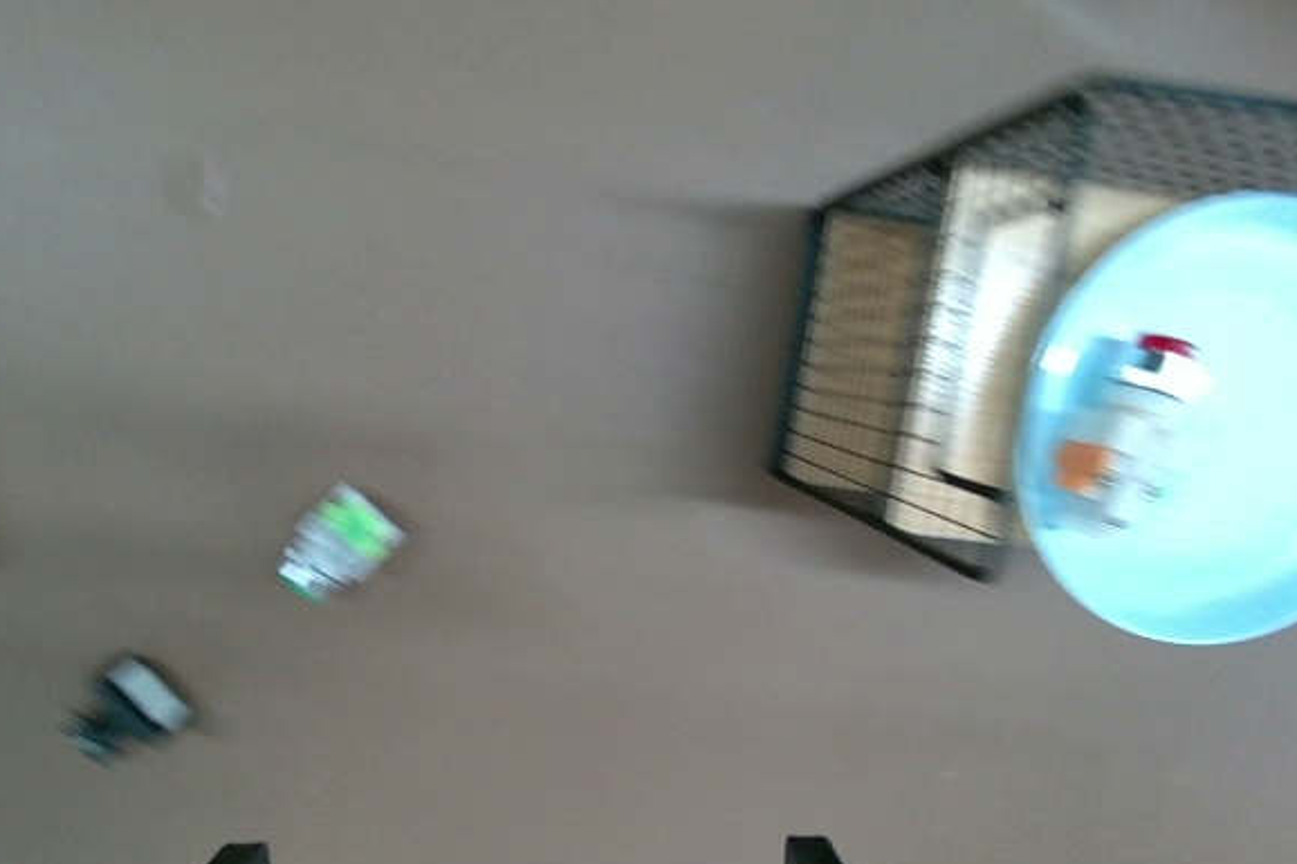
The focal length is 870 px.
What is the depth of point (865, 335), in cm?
50.3
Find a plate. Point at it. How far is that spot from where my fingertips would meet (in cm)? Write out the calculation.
Where the fingertips would meet: at (533, 859), depth ≈ 16.4 cm
Plate: at (1185, 544), depth ≈ 38.3 cm
Ahead = object depth - fingertip depth = 38.3 - 16.4 = 21.9 cm
Right of the fingertips ≈ 27.6 cm
Down from the fingertips ≈ -5.6 cm
Distance = √(ahead² + right² + down²) = √(21.9² + 27.6² + (-5.6)²) = 35.7 cm
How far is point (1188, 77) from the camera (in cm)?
49.7
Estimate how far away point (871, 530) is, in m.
0.538
